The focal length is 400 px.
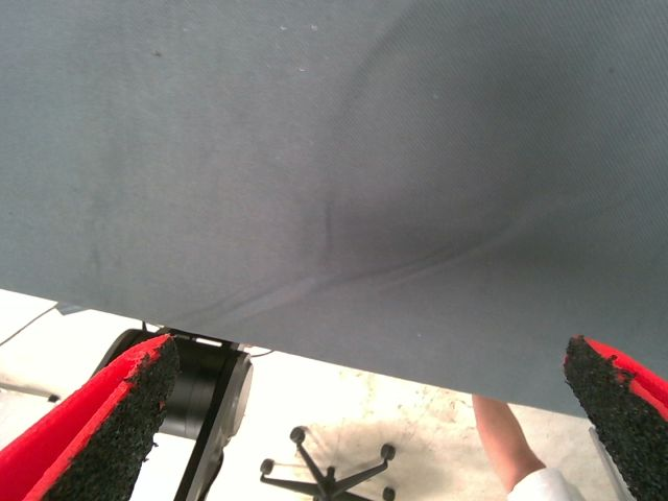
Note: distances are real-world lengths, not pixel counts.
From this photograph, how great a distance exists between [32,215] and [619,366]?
0.24 meters

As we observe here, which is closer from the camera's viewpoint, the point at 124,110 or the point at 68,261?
the point at 124,110

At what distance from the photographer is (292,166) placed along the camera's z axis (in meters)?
0.17

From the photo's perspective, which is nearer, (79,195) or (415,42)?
(415,42)

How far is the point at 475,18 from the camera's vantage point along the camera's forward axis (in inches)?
5.31

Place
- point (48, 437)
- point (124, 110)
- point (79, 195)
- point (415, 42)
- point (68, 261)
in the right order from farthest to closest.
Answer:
1. point (68, 261)
2. point (79, 195)
3. point (124, 110)
4. point (415, 42)
5. point (48, 437)

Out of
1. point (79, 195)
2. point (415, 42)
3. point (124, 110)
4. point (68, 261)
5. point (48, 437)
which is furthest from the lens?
point (68, 261)

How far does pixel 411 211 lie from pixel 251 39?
0.09 metres

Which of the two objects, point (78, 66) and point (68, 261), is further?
point (68, 261)

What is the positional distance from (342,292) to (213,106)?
10.4 cm

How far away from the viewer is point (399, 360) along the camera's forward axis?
0.747 feet

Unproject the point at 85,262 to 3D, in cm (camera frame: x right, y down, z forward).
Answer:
(-13.2, 0.2, 20.9)

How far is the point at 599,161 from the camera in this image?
157 mm

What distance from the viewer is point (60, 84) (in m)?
0.16

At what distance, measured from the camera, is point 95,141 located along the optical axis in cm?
17.2

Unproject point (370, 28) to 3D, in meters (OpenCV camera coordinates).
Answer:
(0.011, -0.080, 0.140)

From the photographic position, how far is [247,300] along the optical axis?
0.21 meters

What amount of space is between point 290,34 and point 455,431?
5.858ft

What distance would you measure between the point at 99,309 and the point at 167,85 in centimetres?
13.8

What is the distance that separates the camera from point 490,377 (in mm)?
227

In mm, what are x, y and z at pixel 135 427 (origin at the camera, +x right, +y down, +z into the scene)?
(-39, 33, 77)

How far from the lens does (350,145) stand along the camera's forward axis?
163 millimetres

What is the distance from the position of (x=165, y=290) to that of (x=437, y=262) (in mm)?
142
